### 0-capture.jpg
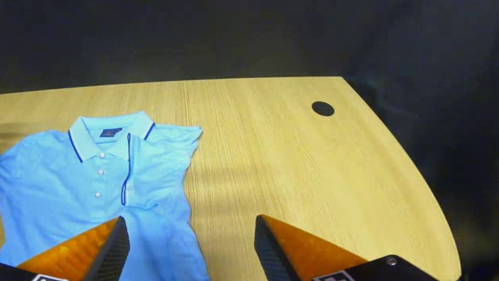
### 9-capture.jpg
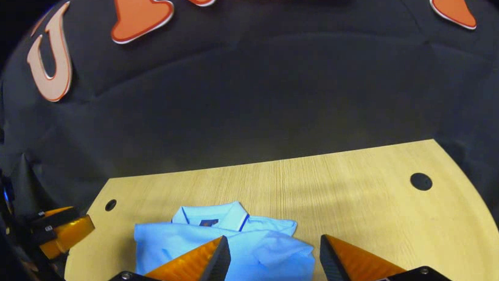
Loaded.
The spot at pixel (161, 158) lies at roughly 46 cm from the camera.
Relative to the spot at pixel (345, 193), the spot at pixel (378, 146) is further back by 6 cm.
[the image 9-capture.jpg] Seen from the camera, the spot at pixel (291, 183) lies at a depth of 38 cm.
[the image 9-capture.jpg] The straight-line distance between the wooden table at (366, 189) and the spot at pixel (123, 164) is 64 cm.
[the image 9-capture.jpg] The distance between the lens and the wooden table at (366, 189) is 31 cm.
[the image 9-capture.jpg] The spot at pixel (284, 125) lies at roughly 36 cm from the camera.
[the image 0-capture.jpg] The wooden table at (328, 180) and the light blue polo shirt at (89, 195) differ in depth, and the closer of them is the light blue polo shirt.
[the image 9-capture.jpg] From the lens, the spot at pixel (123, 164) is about 50 cm away.
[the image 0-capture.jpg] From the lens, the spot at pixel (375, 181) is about 41 cm away.
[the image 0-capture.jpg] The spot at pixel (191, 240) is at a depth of 29 cm.
